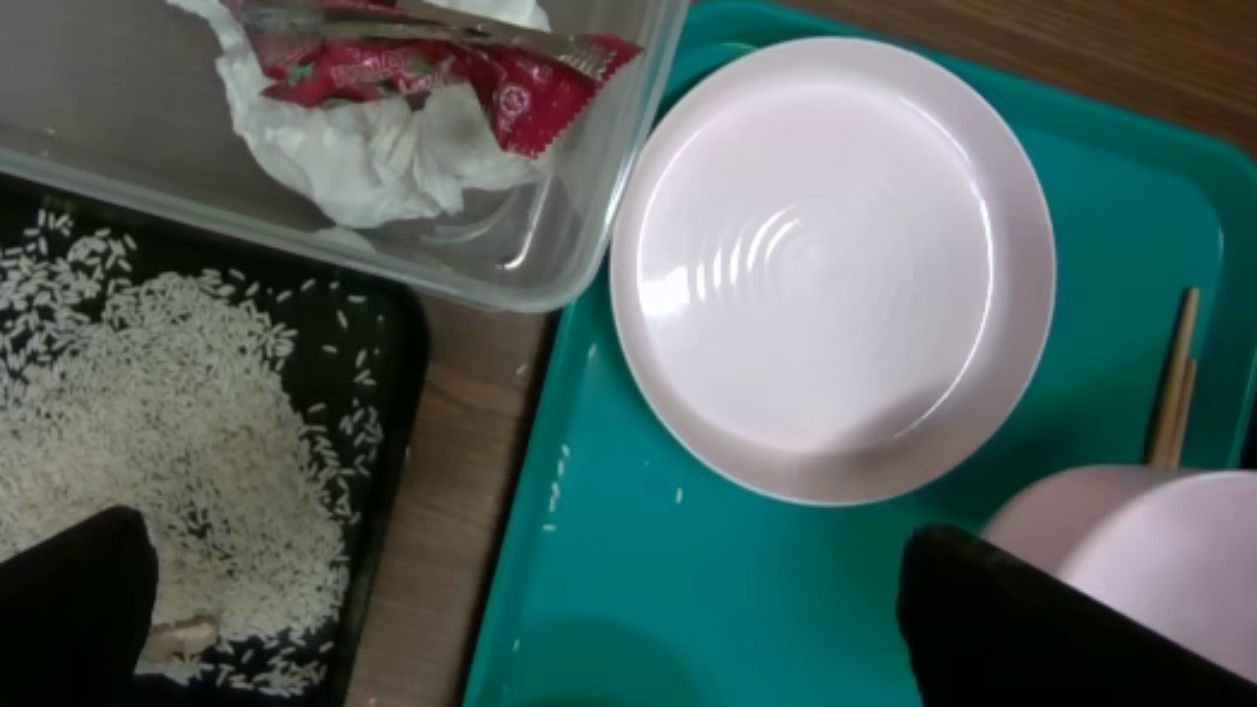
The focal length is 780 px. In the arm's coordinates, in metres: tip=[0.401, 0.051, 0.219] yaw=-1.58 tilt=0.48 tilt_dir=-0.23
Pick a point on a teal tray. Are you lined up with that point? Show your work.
Teal tray: pixel (707, 599)
Spot straight below the gripper: (463, 367)
Error right in the picture ≈ 0.104 m
Error up in the picture ≈ -0.097 m
Picture right, in the arm's axes = (cos(yaw), sin(yaw)) = (cos(-1.58), sin(-1.58)) = (-0.009, -1.000)
Picture up, in the arm's axes = (-sin(yaw), cos(yaw)) = (1.000, -0.009)
Move = error right · picture right + error up · picture up = 0.104 · (-0.009, -1.000) + (-0.097) · (1.000, -0.009) = (-0.098, -0.103) m
Goal = tip + move = (0.401, 0.051) + (-0.098, -0.103) = (0.303, -0.052) m
Length of the move = √((-0.098)² + (-0.103)²) = 0.142 m
Lined up (within 0.02 m)? 0.142 ≥ 0.02, so no
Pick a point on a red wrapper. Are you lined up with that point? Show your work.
Red wrapper: pixel (340, 30)
Spot straight below the gripper: (463, 367)
Error right in the picture ≈ -0.041 m
Error up in the picture ≈ 0.111 m
Picture right, in the arm's axes = (cos(yaw), sin(yaw)) = (cos(-1.58), sin(-1.58)) = (-0.009, -1.000)
Picture up, in the arm's axes = (-sin(yaw), cos(yaw)) = (1.000, -0.009)
Move = error right · picture right + error up · picture up = -0.041 · (-0.009, -1.000) + 0.111 · (1.000, -0.009) = (0.111, 0.040) m
Goal = tip + move = (0.401, 0.051) + (0.111, 0.040) = (0.512, 0.091) m
Length of the move = √(0.111² + 0.040²) = 0.118 m
Lined up (within 0.02 m)? 0.118 ≥ 0.02, so no
